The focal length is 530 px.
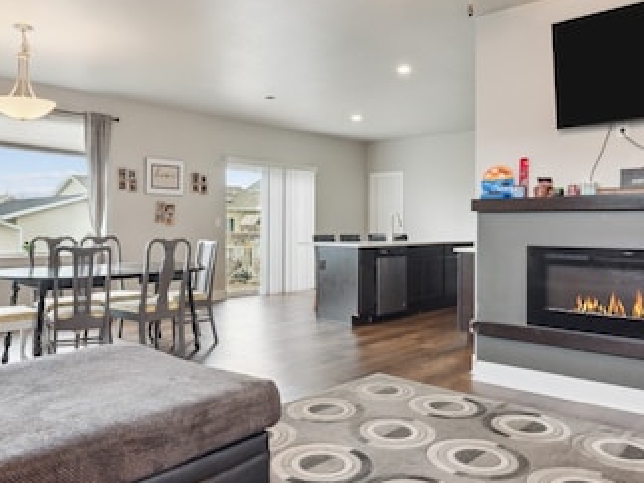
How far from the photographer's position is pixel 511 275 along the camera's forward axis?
146 inches

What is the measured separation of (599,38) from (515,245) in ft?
4.58

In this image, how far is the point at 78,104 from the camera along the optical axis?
6145mm

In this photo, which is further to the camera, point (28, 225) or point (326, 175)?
point (326, 175)

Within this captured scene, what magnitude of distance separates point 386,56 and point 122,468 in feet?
13.8

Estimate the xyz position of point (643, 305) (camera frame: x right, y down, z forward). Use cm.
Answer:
(194, 38, 330)

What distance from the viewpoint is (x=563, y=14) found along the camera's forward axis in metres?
3.52

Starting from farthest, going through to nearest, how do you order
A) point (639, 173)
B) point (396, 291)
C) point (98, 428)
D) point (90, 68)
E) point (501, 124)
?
point (396, 291) > point (90, 68) > point (501, 124) > point (639, 173) > point (98, 428)

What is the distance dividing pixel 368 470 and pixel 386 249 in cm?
377

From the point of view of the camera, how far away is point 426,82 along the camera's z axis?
5.75 m

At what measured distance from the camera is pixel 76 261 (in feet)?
12.3

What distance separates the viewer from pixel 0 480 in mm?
1327

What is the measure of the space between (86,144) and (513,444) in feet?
18.1

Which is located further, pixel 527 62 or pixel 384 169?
pixel 384 169

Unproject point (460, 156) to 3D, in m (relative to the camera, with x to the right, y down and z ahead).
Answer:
(2.25, -1.42, 8.79)

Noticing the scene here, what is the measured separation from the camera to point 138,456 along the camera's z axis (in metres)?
1.60

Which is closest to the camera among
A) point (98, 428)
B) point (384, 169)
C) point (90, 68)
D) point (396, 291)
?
point (98, 428)

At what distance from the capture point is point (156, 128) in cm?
692

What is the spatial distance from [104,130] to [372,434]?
5082 mm

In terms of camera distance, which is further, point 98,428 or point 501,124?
point 501,124

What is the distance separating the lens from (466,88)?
597cm

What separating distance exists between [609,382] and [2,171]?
5992mm

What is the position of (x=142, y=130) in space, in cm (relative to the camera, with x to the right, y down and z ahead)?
(-232, -144, 677)
